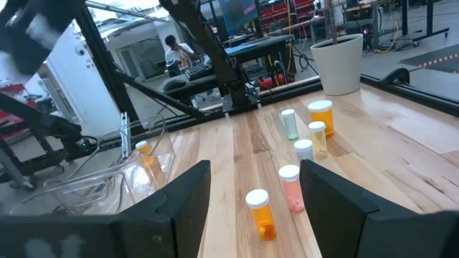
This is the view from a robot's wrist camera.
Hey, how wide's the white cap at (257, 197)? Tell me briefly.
Somewhere near 2.9 cm.
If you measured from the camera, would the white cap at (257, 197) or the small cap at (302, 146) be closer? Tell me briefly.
the white cap
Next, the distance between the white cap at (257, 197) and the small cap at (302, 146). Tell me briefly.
About 13.6 cm.
